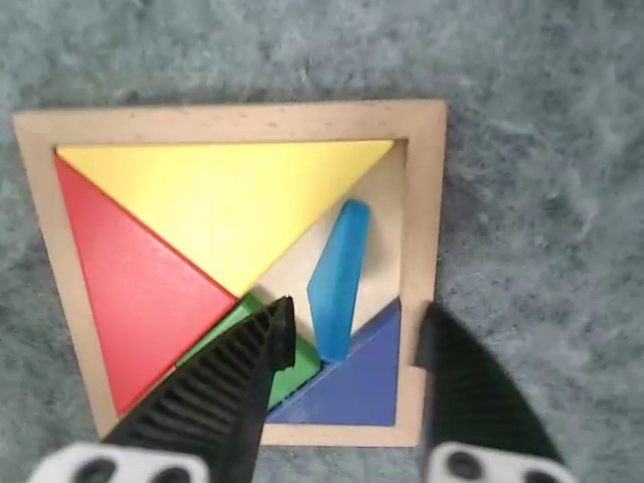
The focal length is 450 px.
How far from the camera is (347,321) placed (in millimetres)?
126

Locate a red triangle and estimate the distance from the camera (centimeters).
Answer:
(132,283), 15.1 centimeters

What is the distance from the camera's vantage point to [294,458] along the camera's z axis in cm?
18.4

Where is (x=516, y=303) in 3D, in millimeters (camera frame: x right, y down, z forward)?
(64, 21, 156)

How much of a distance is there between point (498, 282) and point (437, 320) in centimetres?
4.6

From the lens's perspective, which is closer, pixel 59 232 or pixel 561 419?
pixel 59 232

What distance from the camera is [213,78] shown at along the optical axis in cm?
13.4

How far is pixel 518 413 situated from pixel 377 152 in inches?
3.07

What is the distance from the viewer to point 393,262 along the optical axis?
0.481 feet

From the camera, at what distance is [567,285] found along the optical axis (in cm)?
15.3

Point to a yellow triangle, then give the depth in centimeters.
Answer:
(222,201), 14.0 centimeters

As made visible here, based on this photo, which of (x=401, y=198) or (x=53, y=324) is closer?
(x=401, y=198)

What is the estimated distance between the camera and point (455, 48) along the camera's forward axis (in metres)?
0.129

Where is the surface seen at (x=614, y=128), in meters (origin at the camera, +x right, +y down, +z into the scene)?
(0.083, -0.034, 0.134)

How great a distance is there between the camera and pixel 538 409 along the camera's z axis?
0.172 meters

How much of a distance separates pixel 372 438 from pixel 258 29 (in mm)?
144

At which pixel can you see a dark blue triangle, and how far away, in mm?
(352,382), 161 mm

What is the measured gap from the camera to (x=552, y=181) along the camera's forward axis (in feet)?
0.461

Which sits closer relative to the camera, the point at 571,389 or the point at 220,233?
the point at 220,233

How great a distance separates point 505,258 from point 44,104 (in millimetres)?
153
